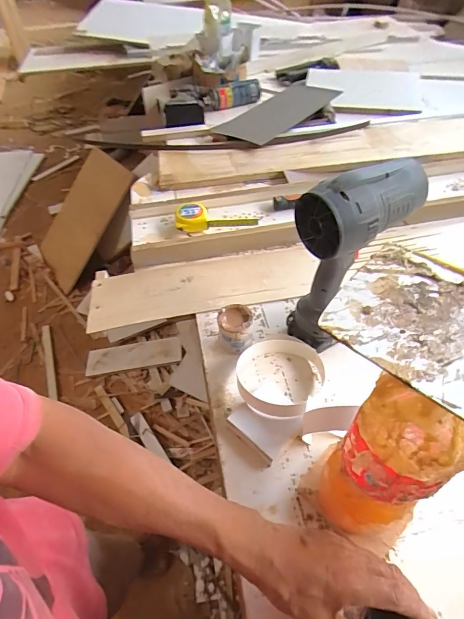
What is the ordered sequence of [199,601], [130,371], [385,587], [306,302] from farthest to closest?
[130,371]
[199,601]
[306,302]
[385,587]

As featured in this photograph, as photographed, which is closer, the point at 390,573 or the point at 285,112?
the point at 390,573

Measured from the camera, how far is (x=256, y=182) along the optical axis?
920 millimetres

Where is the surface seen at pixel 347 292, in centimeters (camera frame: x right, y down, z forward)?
(7.0, -1.0, 23.0)

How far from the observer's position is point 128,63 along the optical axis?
1.890 metres

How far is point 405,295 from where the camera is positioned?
0.725 feet

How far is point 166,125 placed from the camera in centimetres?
108.7

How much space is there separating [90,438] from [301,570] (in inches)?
7.96

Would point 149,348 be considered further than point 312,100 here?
Yes

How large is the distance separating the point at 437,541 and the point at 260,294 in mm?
413

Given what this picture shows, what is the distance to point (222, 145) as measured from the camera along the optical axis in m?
0.977

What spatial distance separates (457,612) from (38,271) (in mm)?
1990

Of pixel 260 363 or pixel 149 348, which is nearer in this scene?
pixel 260 363

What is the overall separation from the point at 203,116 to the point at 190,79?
0.830 ft

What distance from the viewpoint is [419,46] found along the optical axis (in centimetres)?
160.6

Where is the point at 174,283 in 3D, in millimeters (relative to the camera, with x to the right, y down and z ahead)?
(-104, -47, 688)

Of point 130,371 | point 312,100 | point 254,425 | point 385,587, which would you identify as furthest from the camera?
point 130,371

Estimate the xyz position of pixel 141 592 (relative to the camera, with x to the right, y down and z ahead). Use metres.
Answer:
(-0.252, 0.789, 1.052)

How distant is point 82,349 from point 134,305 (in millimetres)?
1045

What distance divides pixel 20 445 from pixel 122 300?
0.423 metres

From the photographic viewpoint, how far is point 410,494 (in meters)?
0.281

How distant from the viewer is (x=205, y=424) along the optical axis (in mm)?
1330

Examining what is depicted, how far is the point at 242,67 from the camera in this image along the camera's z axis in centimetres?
124.4
